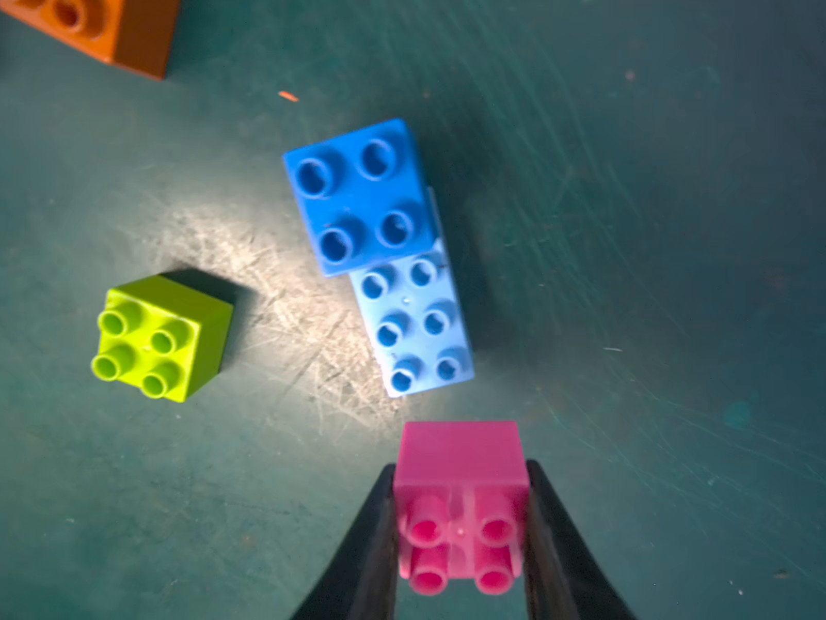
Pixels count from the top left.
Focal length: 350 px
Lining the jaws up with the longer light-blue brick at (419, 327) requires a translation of 1.6 centimeters to the left and 2.7 centimeters up.
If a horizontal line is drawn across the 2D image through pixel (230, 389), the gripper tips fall below it.
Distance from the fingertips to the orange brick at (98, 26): 16.3 centimeters.
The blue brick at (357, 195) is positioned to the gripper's left.
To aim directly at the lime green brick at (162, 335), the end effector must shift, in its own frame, up.
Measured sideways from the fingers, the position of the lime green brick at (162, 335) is 10.5 centimeters to the left.
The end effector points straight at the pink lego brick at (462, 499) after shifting 0.2 centimeters to the left and 1.8 centimeters up.
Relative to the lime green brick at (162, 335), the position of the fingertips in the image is lower.
